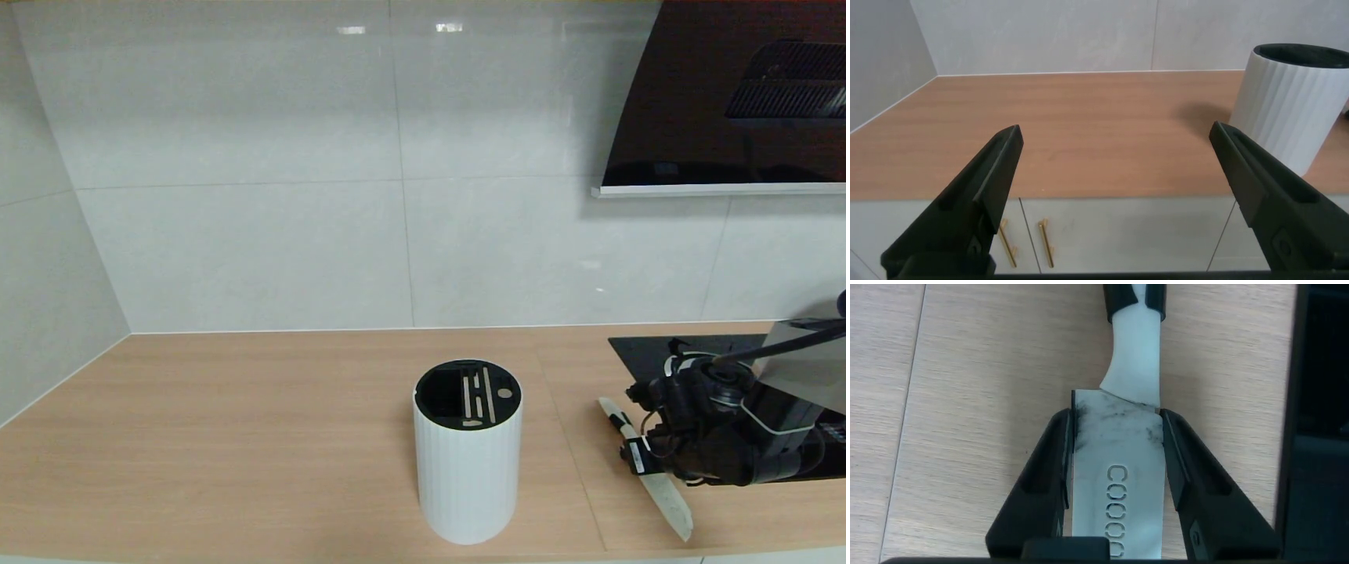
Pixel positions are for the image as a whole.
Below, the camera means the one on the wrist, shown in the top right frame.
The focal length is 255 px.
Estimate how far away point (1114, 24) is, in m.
0.830
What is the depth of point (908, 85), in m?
0.778
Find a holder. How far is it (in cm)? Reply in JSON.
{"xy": [1291, 101], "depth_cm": 37.2}
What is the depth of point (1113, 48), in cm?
87.4
